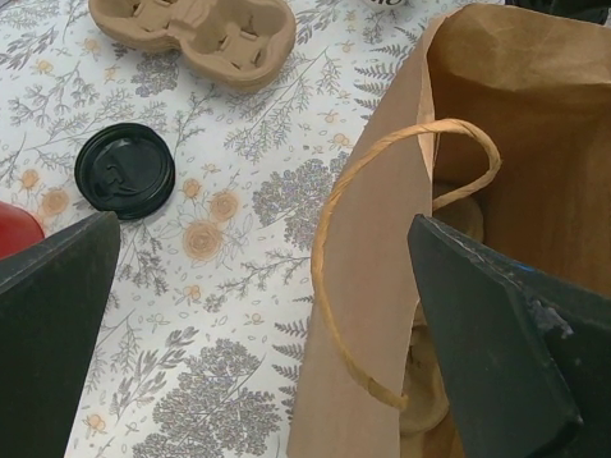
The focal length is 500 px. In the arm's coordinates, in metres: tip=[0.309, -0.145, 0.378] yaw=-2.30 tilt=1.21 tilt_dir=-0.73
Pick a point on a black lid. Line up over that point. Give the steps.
Black lid: at (123, 168)
Going straight down, the gripper lands at: (267, 306)
Error right in the image ≈ -0.142 m
Error up in the image ≈ 0.128 m
Image right, in the arm's axes = (cos(yaw), sin(yaw)) = (cos(-2.30), sin(-2.30)) = (-0.666, -0.746)
Image up, in the arm's axes = (-sin(yaw), cos(yaw)) = (0.746, -0.666)
Move = error right × image right + error up × image up = -0.142 × (-0.666, -0.746) + 0.128 × (0.746, -0.666) = (0.190, 0.021) m
Target = tip + move = (0.309, -0.145) + (0.190, 0.021) = (0.499, -0.124) m
Distance to move = √(0.190² + 0.021²) = 0.191 m
Already lined up (within 0.02 m)? 0.191 ≥ 0.02, so no
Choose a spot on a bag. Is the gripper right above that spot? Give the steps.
Bag: at (578, 102)
Going straight down, the gripper lands at: (267, 306)
Error right in the image ≈ 0.169 m
Error up in the image ≈ 0.090 m
Image right, in the arm's axes = (cos(yaw), sin(yaw)) = (cos(-2.30), sin(-2.30)) = (-0.666, -0.746)
Image up, in the arm's axes = (-sin(yaw), cos(yaw)) = (0.746, -0.666)
Move = error right × image right + error up × image up = 0.169 × (-0.666, -0.746) + 0.090 × (0.746, -0.666) = (-0.045, -0.186) m
Target = tip + move = (0.309, -0.145) + (-0.045, -0.186) = (0.264, -0.331) m
Distance to move = √((-0.045)² + (-0.186)²) = 0.191 m
Lined up (within 0.02 m)? 0.191 ≥ 0.02, so no
